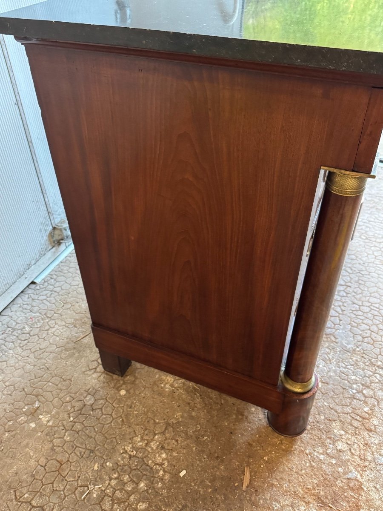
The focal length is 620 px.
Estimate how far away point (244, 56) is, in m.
1.047
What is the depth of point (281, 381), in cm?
151.5
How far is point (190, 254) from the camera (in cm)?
137.6
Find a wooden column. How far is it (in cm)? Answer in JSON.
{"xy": [317, 296], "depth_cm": 133.5}
